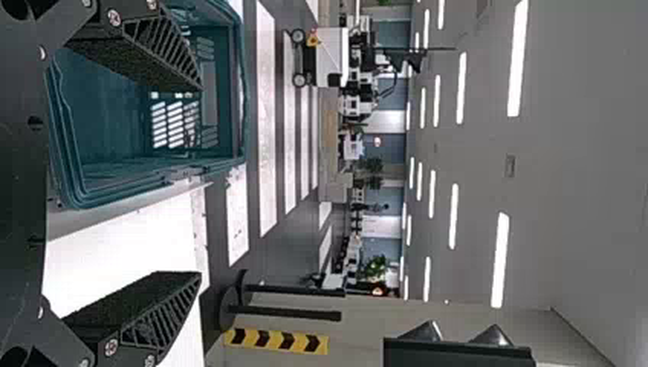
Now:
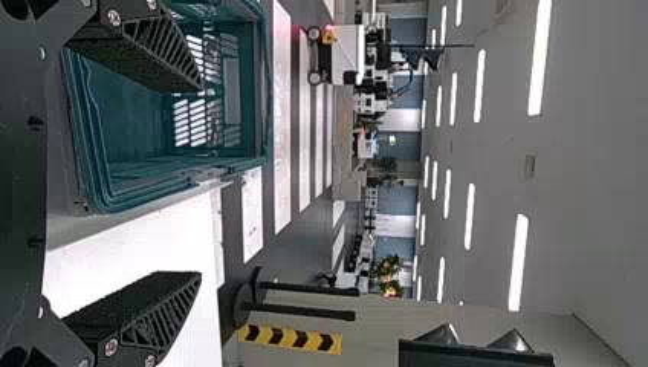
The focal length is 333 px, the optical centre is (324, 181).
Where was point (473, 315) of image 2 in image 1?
[455, 313]
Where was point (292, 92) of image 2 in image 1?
[277, 94]
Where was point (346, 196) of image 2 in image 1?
[332, 197]
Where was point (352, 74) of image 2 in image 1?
[336, 76]
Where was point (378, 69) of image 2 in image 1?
[362, 71]
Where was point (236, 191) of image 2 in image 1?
[219, 193]
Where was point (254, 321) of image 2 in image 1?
[240, 324]
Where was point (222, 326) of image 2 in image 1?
[204, 332]
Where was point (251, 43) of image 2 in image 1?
[227, 47]
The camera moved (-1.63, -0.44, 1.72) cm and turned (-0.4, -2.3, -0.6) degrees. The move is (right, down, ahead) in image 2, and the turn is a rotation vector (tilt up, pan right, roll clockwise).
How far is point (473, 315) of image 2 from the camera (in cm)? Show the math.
Match in image 1: (455, 313)
Lens distortion: small
Without the rotation = (455, 313) rotated by (0.4, 2.3, 0.6) degrees = (469, 314)
Disparity in x = 469 − 473 = -4 px, too small to triangulate
Depth ≈ 278.0 cm
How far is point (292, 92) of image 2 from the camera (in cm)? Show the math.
Match in image 1: (277, 94)
Lens distortion: small
Without the rotation = (277, 94) rotated by (0.4, 2.3, 0.6) degrees = (291, 92)
Disparity in x = 291 − 292 = -1 px, too small to triangulate
Depth ≈ 368.2 cm
